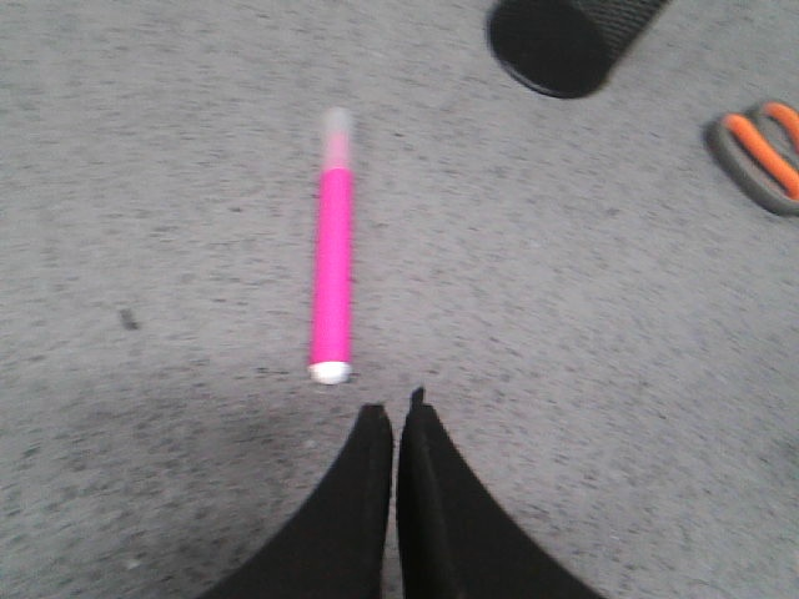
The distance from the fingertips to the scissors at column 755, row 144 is 34.6 cm.
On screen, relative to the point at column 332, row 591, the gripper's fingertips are higher.
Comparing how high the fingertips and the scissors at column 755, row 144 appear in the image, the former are lower.
